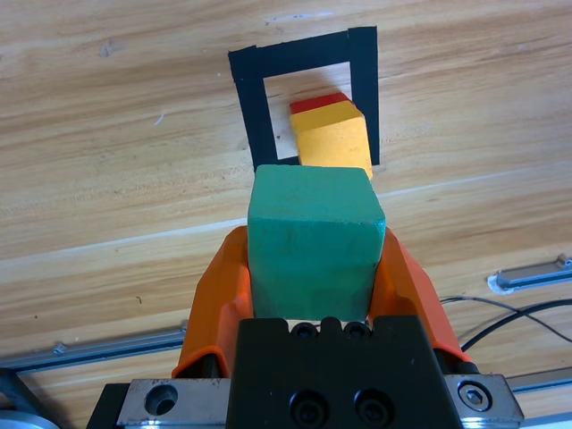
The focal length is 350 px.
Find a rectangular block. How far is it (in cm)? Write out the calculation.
Location: (316, 218)
Edge pixels: (248, 240), (382, 245)
Size in the image = sqrt((382 - 248)^2 + (245 - 240)^2) = 134 px
Physical size: about 4.1 cm
Distance from the camera = focal length * physical size / size in the image = 350 * 4.1 / 134 = 10.7 cm
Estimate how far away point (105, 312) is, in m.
0.347
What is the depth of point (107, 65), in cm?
23.7
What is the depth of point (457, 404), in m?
0.069
